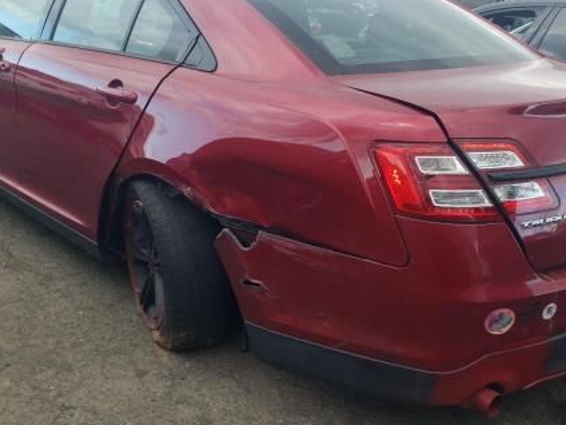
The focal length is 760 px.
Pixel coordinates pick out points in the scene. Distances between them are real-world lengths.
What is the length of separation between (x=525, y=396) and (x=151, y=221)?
1.50m

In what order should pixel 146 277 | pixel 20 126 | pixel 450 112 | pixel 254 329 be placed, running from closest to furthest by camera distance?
pixel 450 112, pixel 254 329, pixel 146 277, pixel 20 126

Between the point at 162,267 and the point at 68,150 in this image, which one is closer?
the point at 162,267

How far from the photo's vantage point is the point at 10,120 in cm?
377

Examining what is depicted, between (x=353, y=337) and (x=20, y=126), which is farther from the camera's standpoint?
(x=20, y=126)

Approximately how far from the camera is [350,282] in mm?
2194

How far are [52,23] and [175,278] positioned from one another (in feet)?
5.40

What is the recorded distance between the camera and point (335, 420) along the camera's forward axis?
8.39 ft

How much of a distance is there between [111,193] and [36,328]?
638mm

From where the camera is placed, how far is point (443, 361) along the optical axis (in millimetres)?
2148

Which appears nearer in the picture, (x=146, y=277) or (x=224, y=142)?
(x=224, y=142)

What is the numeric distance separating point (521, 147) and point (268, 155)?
74 cm

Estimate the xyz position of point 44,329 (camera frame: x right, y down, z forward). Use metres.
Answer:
(-0.98, 0.48, 3.11)

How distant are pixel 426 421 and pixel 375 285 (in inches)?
27.2

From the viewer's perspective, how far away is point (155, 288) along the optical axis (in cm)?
298

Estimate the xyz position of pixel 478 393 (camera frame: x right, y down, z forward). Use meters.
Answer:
(0.57, 0.53, 2.22)

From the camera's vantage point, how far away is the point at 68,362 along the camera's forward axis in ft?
9.39

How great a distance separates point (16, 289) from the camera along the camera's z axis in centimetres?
347

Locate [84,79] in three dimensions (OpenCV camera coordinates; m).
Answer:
(-0.82, -0.55, 3.14)

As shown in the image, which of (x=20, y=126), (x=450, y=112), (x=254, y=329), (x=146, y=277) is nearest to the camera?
(x=450, y=112)

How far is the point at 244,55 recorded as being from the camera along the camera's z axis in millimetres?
2596

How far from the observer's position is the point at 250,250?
2430 millimetres

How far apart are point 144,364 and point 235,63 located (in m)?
1.18
